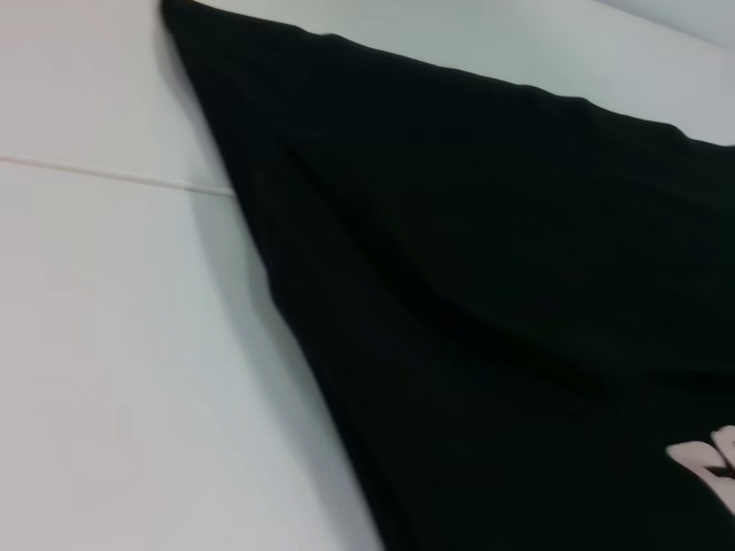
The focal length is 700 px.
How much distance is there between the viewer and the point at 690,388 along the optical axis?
1.032 feet

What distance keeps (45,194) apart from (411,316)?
0.146 meters

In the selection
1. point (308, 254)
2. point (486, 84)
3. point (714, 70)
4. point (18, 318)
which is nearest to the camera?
point (18, 318)

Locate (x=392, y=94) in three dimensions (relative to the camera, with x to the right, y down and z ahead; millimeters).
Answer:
(20, -115, 434)

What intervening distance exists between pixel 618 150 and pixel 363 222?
270 millimetres

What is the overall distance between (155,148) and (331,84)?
14.0cm

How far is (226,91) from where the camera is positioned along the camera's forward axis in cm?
35.7

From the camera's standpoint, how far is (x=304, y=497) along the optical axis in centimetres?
20.5

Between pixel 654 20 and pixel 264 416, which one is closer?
pixel 264 416

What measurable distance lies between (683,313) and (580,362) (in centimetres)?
11.5

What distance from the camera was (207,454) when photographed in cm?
20.4

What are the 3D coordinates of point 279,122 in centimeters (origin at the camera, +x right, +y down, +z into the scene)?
(-4.0, -7.9, 35.1)

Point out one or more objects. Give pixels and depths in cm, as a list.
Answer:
- table [126, 369]: 21.6 cm

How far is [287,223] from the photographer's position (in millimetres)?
291

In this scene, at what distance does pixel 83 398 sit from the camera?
20.3 cm

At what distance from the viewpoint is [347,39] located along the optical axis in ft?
1.527

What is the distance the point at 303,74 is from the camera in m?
0.407

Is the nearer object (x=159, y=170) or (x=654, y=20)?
(x=159, y=170)
